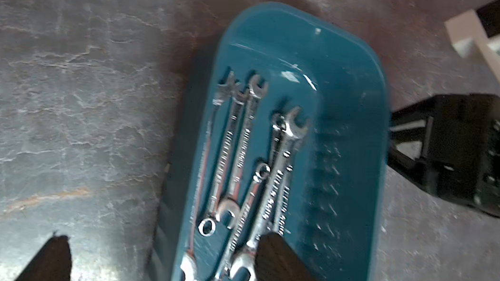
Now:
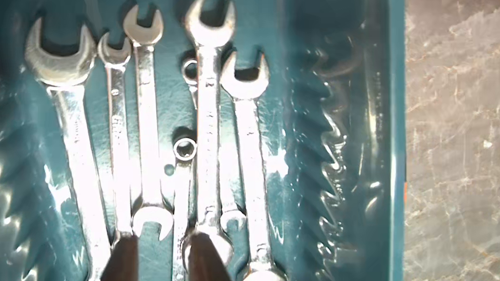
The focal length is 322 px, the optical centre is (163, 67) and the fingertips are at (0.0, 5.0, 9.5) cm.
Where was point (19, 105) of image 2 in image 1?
[205, 103]
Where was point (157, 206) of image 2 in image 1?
[234, 202]
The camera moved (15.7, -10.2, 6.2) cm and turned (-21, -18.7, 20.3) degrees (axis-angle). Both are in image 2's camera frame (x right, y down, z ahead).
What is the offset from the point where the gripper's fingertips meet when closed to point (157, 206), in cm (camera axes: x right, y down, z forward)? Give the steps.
In image 1: (234, 202)
Lens distortion: small
With the camera's turn undone = (234, 202) rotated by (21, 18.7, -20.3) degrees = (374, 34)
Shift in x = 374 − 157 = 217 px
Pixels from centre = 374 − 163 = 211 px
Depth = (focal length × move right − pixels from centre × move ahead) ÷ shift = (322 × 15.7 − 211 × 6.2) ÷ 217 = (5055.4 − 1308.2) ÷ 217 = 3747.2 ÷ 217 = 17.3 cm
Right of the camera ≈ -0.3 cm
Down from the camera ≈ 7.0 cm
Offset = (right, down, depth) − fingertips = (-0.3, 7.0, 17.3) − (0.0, 5.0, 9.5) = (-0.3, 2.0, 7.8) cm
Between the fingers? no
